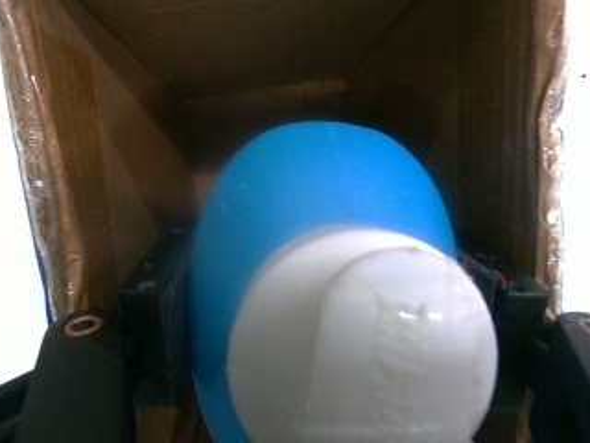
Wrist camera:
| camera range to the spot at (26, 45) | 67 millimeters |
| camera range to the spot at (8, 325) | 242 millimeters |
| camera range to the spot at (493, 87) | 91 millimeters |
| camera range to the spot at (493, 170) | 94 millimeters |
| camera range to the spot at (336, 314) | 56 millimeters |
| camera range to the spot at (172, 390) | 72 millimeters |
